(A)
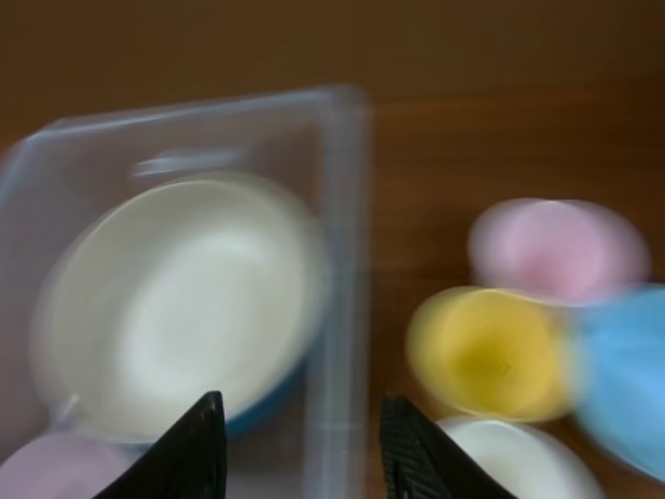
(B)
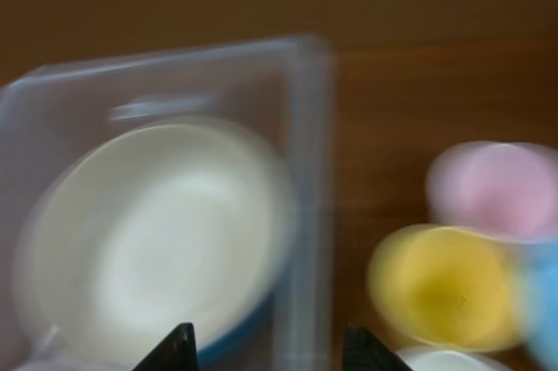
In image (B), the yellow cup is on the right.
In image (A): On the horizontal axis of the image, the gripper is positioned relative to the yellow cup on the left.
